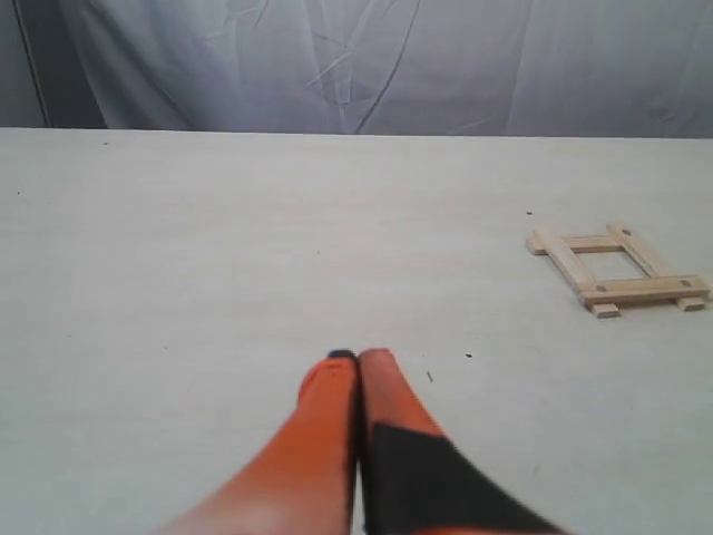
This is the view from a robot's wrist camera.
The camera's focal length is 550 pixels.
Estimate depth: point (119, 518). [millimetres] 275 millimetres.
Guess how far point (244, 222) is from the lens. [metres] 0.510 metres.
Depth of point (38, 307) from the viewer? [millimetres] 396 millimetres.
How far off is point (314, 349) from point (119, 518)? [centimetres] 15.0 centimetres.
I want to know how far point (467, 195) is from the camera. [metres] 0.583 metres.
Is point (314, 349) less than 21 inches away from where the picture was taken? Yep.
